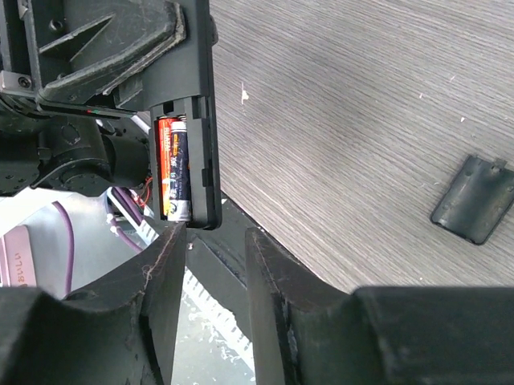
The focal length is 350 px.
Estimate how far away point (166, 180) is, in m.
0.156
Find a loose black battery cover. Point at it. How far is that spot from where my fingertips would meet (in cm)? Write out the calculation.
Where the fingertips would meet: pixel (214, 233), depth ≈ 14.9 cm
Loose black battery cover: pixel (479, 197), depth ≈ 24.5 cm
Ahead = object depth − fingertip depth = 24.5 − 14.9 = 9.6 cm
Right of the fingertips ≈ 18.7 cm
Down from the fingertips ≈ -1.4 cm
Total distance = √(ahead² + right² + down²) = √(9.6² + 18.7² + (-1.4)²) = 21.1 cm
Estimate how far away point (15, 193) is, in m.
0.324
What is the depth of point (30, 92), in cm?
17.5
